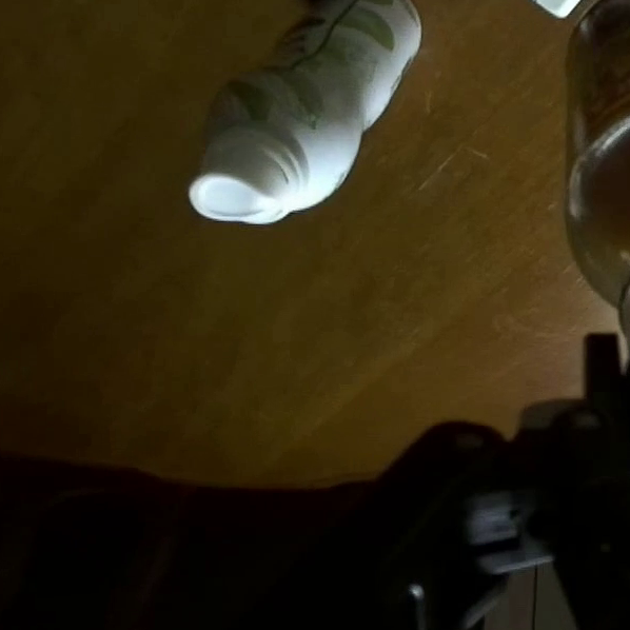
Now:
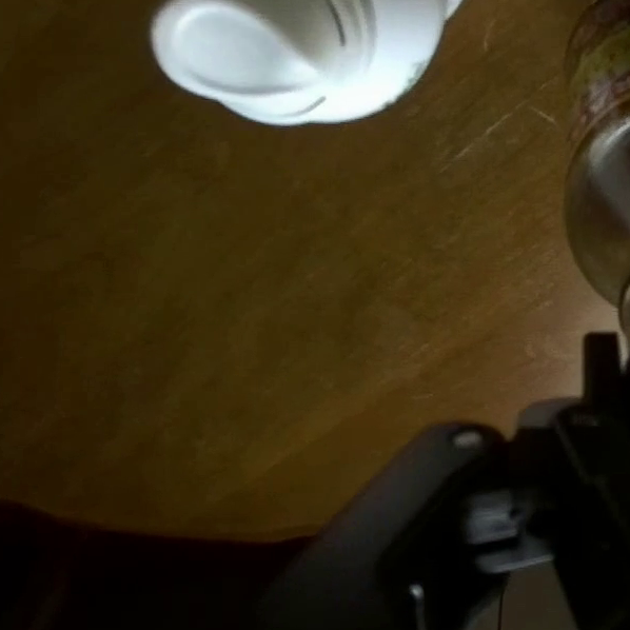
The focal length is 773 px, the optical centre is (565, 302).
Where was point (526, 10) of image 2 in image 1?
[453, 81]
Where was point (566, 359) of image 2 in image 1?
[527, 332]
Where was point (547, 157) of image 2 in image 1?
[486, 183]
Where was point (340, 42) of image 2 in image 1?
[285, 181]
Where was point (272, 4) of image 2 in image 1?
[246, 172]
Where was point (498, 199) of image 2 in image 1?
[455, 216]
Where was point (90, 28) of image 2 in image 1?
[150, 123]
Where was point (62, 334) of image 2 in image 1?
[152, 339]
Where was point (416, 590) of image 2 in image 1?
on the gripper
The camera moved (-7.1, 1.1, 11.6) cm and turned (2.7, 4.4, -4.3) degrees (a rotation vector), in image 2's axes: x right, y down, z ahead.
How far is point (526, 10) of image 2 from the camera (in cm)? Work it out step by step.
Match in image 1: (453, 81)
Lens distortion: small
Corrected for the turn = (453, 81) rotated by (-2.7, -4.4, 4.3) degrees = (409, 107)
Disparity in x = 409 - 526 = -117 px
Pixels from centre = 409 - 565 = -156 px
Depth = (focal length * move right - pixels from centre * move ahead) / disparity = (773 * (-7.1) - (-156) * 11.6) / (-117) = (-5488.3 - (-1809.6)) / (-117) = -3678.7 / (-117) = 31.4 cm
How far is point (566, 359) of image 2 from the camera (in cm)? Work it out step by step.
Match in image 1: (527, 332)
Lens distortion: small
Corrected for the turn = (527, 332) rotated by (-2.7, -4.4, 4.3) degrees = (463, 364)
Disparity in x = 463 - 566 = -103 px
Pixels from centre = 463 - 565 = -102 px
Depth = (focal length * move right - pixels from centre * move ahead) / disparity = (773 * (-7.1) - (-102) * 11.6) / (-103) = (-5488.3 - (-1183.2)) / (-103) = -4305.1 / (-103) = 41.8 cm
